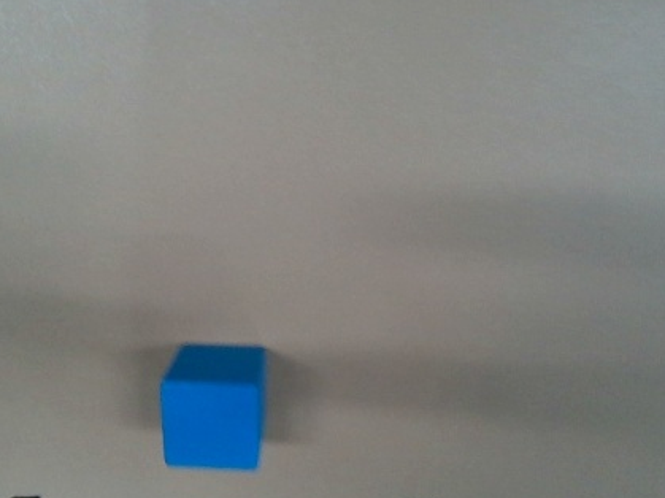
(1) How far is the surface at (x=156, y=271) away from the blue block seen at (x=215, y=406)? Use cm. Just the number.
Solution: 8.2
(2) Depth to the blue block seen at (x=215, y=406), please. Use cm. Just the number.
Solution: 29.4
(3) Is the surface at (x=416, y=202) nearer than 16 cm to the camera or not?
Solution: nope
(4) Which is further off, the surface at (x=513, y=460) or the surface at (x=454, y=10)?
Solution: surface at (x=513, y=460)
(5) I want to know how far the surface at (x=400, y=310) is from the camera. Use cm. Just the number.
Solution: 33.6
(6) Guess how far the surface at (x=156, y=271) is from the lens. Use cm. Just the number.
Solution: 32.6
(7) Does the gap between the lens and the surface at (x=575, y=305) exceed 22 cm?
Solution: yep
